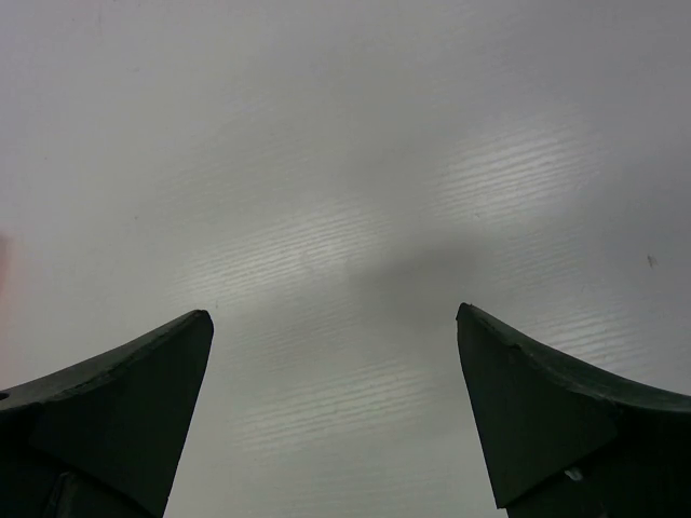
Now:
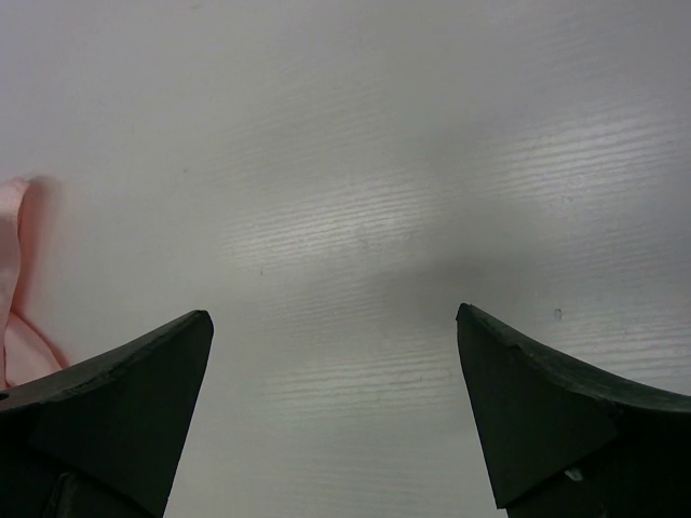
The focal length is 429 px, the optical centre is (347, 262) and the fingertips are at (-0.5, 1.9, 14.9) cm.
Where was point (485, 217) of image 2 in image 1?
[412, 236]
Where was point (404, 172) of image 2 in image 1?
[338, 202]
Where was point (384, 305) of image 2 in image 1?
[333, 323]
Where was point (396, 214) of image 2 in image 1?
[335, 240]
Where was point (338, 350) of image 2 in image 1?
[295, 369]
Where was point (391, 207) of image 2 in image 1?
[329, 235]
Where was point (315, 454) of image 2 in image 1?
[283, 472]
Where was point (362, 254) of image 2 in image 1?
[308, 279]
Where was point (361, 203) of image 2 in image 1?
[302, 234]
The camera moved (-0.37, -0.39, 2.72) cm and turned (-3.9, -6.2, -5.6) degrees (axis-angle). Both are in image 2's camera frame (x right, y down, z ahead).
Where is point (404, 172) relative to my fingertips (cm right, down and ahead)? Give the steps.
In image 1: (338, 202)
Lens distortion: small
Without the rotation = (338, 202) rotated by (3.9, 6.2, 5.6) degrees = (392, 173)
Disparity in x = 392 − 404 = -12 px
Pixels from centre = 392 − 347 = 45 px
Depth = (focal length × move right − pixels from centre × move ahead) / disparity = (429 × (-0.37) − 45 × 2.72) / (-12) = (-158.73 − 122.4) / (-12) = -281.13 / (-12) = 23.4 cm
Right of the camera = (x − centre x) × depth / focal length = (404 − 347) × 23.4 / 429 = 3.1 cm
Down from the camera = (y − centre y) × depth / focal length = (172 − 262) × 23.4 / 429 = -4.9 cm
From the fingertips = (right, down, depth) − fingertips = (3.1, -4.9, 23.4) − (-0.5, 1.9, 14.9) = (3.6, -6.8, 8.5) cm
Is that point where the fingertips would close? no
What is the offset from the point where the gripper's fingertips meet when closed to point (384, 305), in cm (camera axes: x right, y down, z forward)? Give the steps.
In image 1: (333, 323)
Lens distortion: small
Without the rotation = (333, 323) rotated by (3.9, 6.2, 5.6) degrees = (375, 294)
Disparity in y = 294 − 305 = -11 px
Pixels from centre = 294 − 262 = 32 px
Depth = (focal length × move down − pixels from centre × move ahead) / disparity = (429 × (-0.39) − 32 × 2.72) / (-11) = (-167.31 − 87.04) / (-11) = -254.35 / (-11) = 23.1 cm
Right of the camera = (x − centre x) × depth / focal length = (384 − 347) × 23.1 / 429 = 2.0 cm
Down from the camera = (y − centre y) × depth / focal length = (305 − 262) × 23.1 / 429 = 2.3 cm
From the fingertips = (right, down, depth) − fingertips = (2.0, 2.3, 23.1) − (-0.5, 1.9, 14.9) = (2.5, 0.4, 8.2) cm
Is that point where the fingertips would close? no
